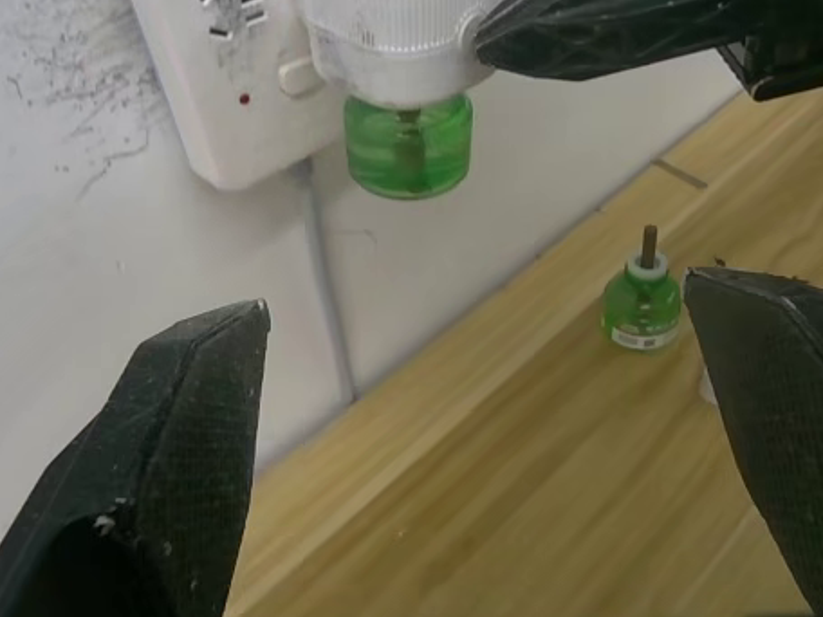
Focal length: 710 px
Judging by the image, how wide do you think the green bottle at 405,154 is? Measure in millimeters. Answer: 40 millimetres
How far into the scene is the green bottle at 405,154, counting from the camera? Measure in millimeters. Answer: 225 millimetres
